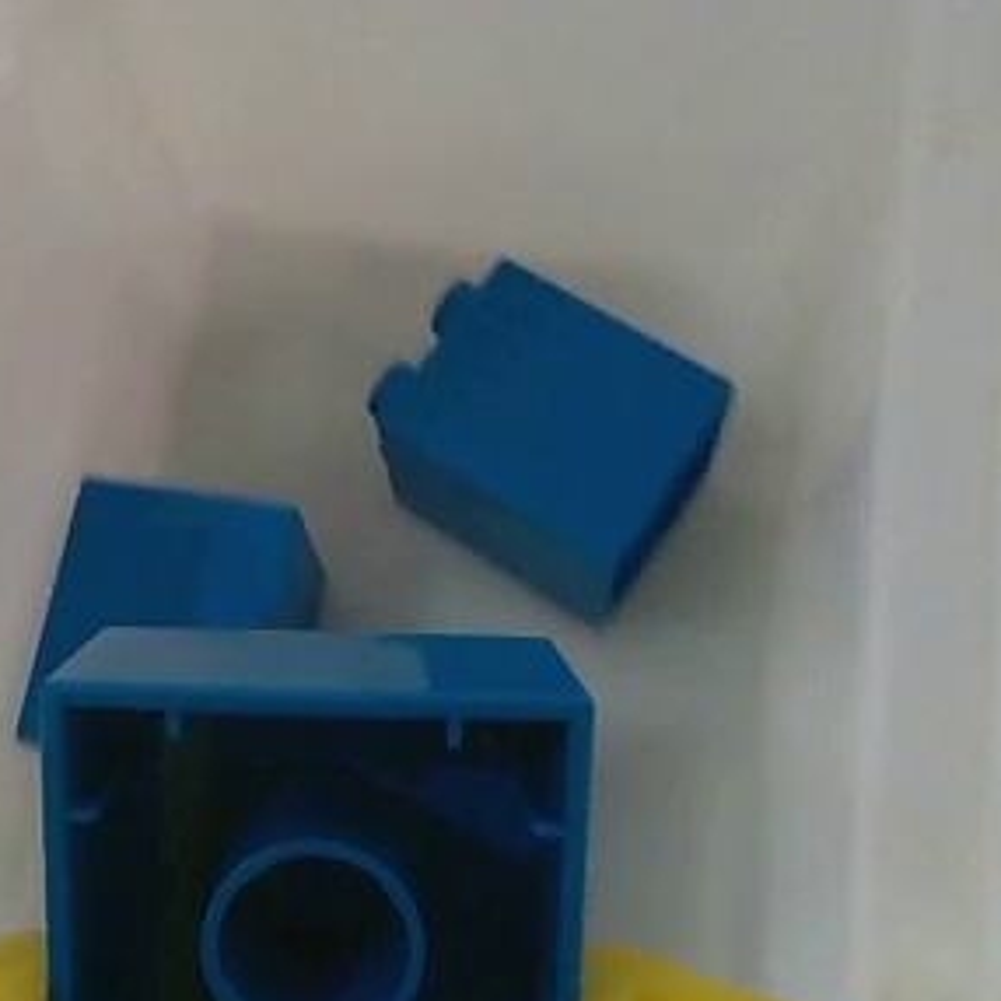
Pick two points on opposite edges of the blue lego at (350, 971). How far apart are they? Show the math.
Actual span ≈ 3.1 cm
Opposite edges: (50, 971), (579, 971)
Span in the image = 579 − 50 = 529 px
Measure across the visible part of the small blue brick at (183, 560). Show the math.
Actual span ≈ 3.7 cm
Opposite edges: (45, 617), (298, 513)
Span in the image = √((298 − 45)² + (617 − 513)²) = 274 px
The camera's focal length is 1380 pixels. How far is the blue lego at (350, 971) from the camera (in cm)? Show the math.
Depth = focal length × actual span ÷ span in the image = 1380 × 3.1 ÷ 529 = 8.1 cm
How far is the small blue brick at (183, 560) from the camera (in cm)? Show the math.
Depth = focal length × actual span ÷ span in the image = 1380 × 3.7 ÷ 274 = 18.6 cm
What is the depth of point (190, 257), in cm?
24.2
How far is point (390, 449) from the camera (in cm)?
19.8
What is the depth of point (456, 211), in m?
0.223
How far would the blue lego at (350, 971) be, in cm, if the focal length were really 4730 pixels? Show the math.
Depth = focal length × actual span ÷ span in the image = 4730 × 3.1 ÷ 529 = 27.7 cm
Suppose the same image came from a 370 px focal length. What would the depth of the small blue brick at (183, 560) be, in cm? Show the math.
Depth = focal length × actual span ÷ span in the image = 370 × 3.7 ÷ 274 = 5.0 cm
